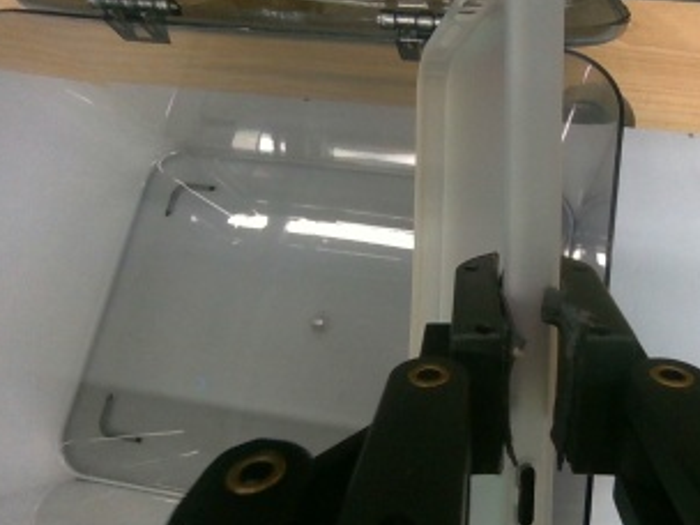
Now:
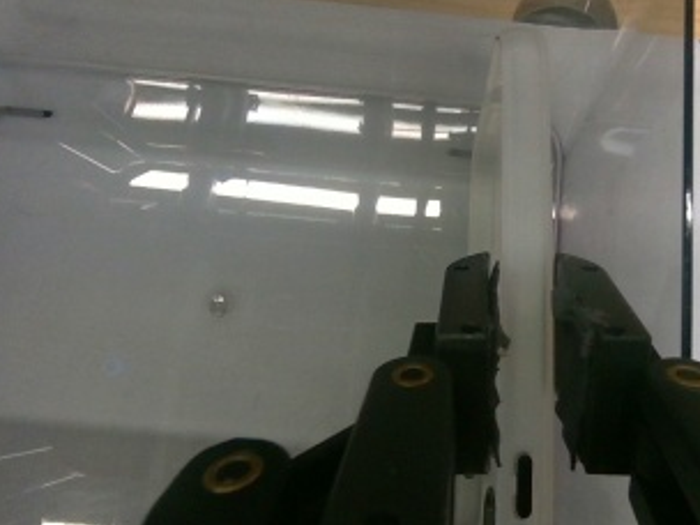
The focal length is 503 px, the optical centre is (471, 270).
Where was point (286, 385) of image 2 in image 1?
[364, 387]
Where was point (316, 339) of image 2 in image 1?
[387, 354]
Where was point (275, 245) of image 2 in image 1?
[361, 284]
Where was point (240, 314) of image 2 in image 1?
[334, 333]
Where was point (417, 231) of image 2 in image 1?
hidden
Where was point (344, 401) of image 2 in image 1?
hidden
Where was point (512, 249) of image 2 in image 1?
[522, 293]
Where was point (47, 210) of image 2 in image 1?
[208, 254]
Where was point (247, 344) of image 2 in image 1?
[338, 355]
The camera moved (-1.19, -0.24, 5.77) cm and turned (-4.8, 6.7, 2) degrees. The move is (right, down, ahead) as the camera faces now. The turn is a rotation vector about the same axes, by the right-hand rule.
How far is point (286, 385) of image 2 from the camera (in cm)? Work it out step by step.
Match in image 1: (364, 387)
Lens distortion: small
With the camera's turn undone = (364, 387) rotated by (4.8, -6.7, -2) degrees = (307, 351)
Disparity in y = 351 − 385 = -34 px
Pixels from centre = 351 − 270 = 81 px
Depth = (focal length × move down − pixels from centre × move ahead) / disparity = (503 × (-0.24) − 81 × 5.77) / (-34) = (-120.72 − 467.37) / (-34) = -588.09 / (-34) = 17.3 cm
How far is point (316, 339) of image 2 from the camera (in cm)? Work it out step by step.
Match in image 1: (387, 354)
Lens distortion: small
With the camera's turn undone = (387, 354) rotated by (4.8, -6.7, -2) degrees = (329, 317)
Disparity in y = 317 − 339 = -22 px
Pixels from centre = 317 − 270 = 47 px
Depth = (focal length × move down − pixels from centre × move ahead) / disparity = (503 × (-0.24) − 47 × 5.77) / (-22) = (-120.72 − 271.19) / (-22) = -391.91 / (-22) = 17.8 cm
